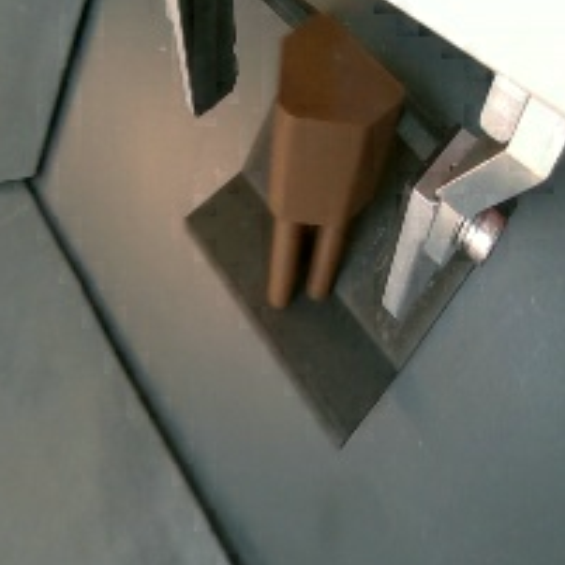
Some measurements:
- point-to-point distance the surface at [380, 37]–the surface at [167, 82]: 14.4 centimetres
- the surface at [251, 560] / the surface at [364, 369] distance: 13.9 centimetres
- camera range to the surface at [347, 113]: 13.4 centimetres
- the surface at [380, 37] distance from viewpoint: 20.8 centimetres
